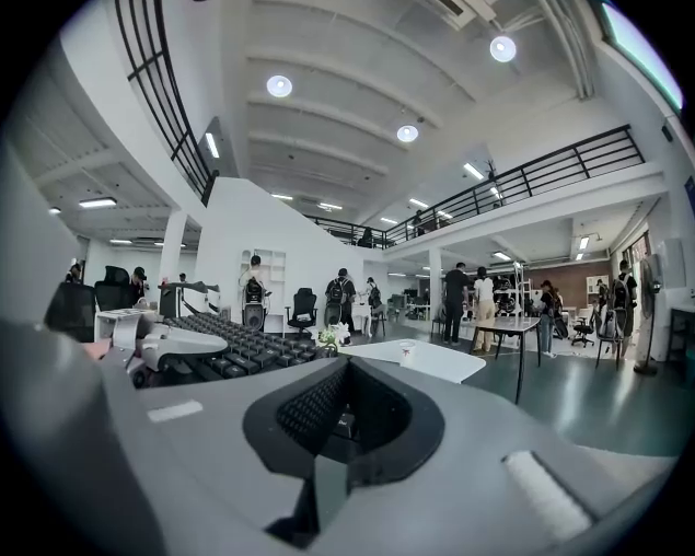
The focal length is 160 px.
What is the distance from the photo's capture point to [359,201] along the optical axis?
7094 mm

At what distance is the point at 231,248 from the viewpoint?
112.44 inches

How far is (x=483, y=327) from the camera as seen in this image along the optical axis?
4.366 ft

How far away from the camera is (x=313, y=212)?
7.267m

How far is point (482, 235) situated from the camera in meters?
2.741

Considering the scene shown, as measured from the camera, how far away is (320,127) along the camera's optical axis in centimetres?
380.0

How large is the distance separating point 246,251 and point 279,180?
4.378 metres

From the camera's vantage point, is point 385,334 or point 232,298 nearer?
point 232,298

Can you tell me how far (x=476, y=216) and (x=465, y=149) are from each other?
2179 millimetres

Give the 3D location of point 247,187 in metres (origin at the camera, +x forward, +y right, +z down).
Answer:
(3.038, -2.184, -1.966)

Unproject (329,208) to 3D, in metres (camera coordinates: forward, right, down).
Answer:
(7.217, -0.809, -3.187)

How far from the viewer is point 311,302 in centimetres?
328.0

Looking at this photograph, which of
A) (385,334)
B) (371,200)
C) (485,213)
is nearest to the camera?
(485,213)

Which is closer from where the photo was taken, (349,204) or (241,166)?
(241,166)

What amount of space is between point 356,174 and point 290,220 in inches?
145.22

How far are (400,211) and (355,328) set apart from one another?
5.464 m

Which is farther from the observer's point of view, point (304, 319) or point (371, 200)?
point (371, 200)

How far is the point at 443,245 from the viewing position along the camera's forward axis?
355.0 cm

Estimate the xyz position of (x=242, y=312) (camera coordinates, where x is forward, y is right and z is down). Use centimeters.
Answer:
(236.7, -167.7, 55.3)

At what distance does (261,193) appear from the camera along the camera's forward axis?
3.155 metres

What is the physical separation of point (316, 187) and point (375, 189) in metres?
2.429

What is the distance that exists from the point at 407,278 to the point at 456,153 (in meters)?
4.775

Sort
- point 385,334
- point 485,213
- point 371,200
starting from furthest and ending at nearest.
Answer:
point 371,200
point 385,334
point 485,213
